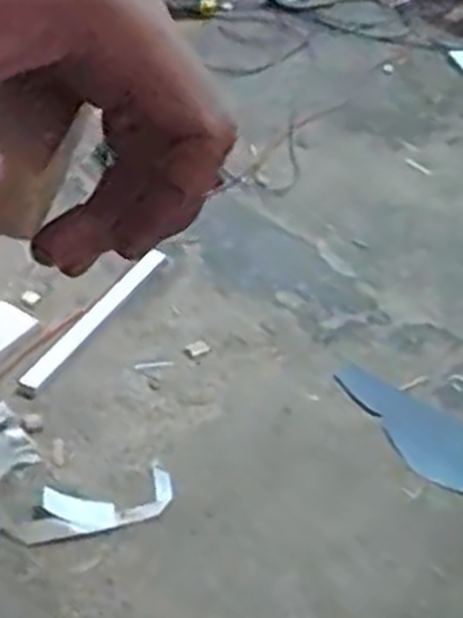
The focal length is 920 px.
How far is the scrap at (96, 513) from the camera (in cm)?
120.7
